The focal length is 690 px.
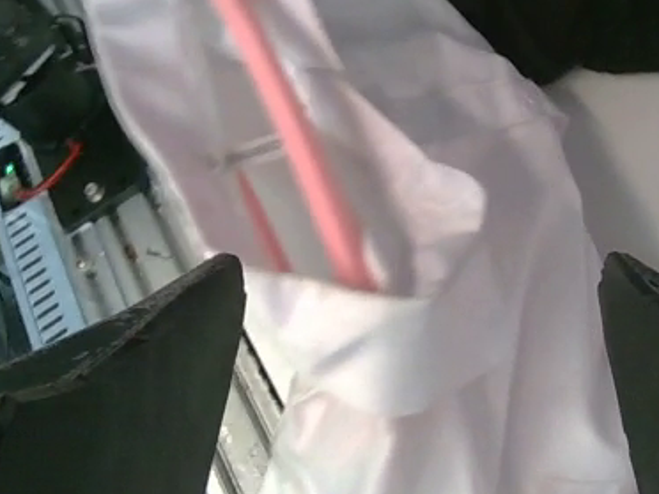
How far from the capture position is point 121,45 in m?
0.293

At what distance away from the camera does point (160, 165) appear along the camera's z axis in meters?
0.262

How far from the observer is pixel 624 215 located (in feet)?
1.305

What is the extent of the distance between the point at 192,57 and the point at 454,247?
0.144 metres

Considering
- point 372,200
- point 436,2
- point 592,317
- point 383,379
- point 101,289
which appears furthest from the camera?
point 101,289

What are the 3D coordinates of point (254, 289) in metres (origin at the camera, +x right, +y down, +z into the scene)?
(-0.024, 0.013, 0.231)

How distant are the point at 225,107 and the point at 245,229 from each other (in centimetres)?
6.6

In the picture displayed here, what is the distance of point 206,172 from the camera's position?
27.4 centimetres

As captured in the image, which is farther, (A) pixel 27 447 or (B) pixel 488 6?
(B) pixel 488 6

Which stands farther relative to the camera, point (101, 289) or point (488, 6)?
point (101, 289)

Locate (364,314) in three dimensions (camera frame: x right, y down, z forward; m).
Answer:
(0.011, 0.020, 0.213)

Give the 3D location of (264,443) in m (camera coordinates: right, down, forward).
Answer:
(-0.036, 0.115, 0.426)

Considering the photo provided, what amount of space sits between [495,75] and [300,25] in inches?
5.26

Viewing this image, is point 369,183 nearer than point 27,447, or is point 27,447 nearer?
point 27,447

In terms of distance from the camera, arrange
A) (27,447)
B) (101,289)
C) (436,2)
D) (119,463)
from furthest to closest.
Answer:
(101,289) > (436,2) > (119,463) > (27,447)

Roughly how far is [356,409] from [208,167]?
0.108 meters

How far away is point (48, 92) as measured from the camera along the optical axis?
0.513 m

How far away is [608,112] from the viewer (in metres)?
0.425

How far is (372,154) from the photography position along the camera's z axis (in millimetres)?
262

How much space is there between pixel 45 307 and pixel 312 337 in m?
0.351

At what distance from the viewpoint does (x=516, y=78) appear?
1.226 ft

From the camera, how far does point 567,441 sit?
323mm

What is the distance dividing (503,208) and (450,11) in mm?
147
